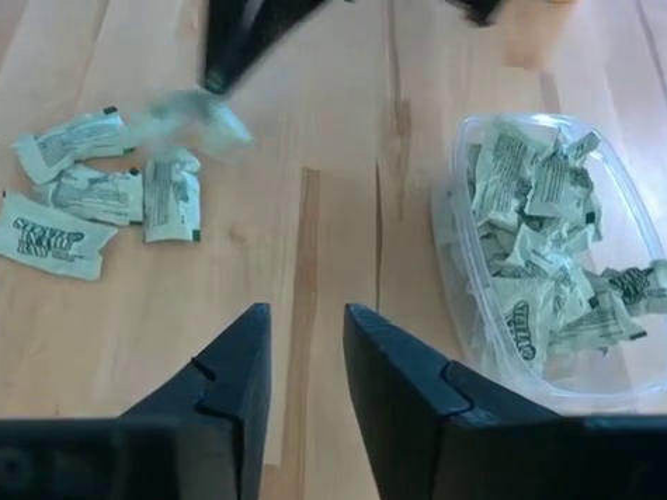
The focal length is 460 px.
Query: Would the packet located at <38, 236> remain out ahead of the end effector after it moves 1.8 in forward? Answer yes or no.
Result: Yes.
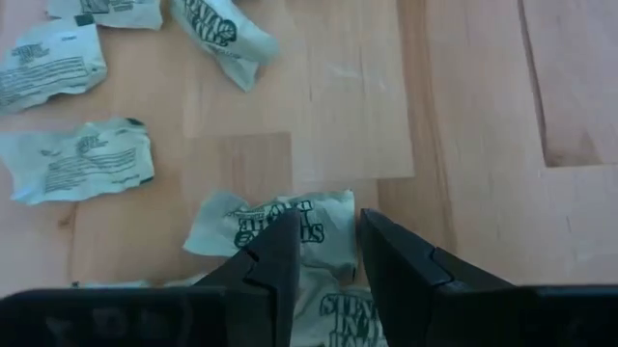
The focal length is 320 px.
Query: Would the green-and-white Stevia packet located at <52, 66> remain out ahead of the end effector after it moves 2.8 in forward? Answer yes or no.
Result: No.
